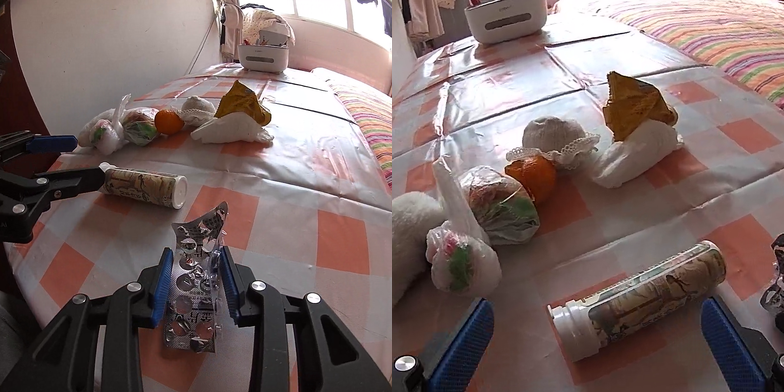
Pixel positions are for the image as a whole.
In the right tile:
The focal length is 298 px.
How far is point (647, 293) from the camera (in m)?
0.151
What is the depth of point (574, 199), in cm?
24.1
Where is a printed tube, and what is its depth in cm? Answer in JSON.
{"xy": [638, 299], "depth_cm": 15.0}
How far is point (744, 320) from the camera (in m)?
0.162
